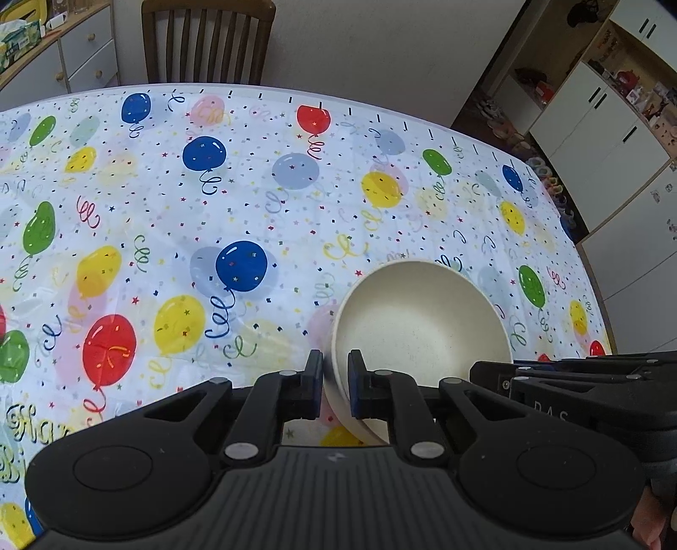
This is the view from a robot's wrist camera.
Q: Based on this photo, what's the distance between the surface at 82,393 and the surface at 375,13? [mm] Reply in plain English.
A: The distance is about 1065 mm.
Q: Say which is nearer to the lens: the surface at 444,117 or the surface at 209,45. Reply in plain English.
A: The closer one is the surface at 209,45.
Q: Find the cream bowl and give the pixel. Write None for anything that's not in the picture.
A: 419,321
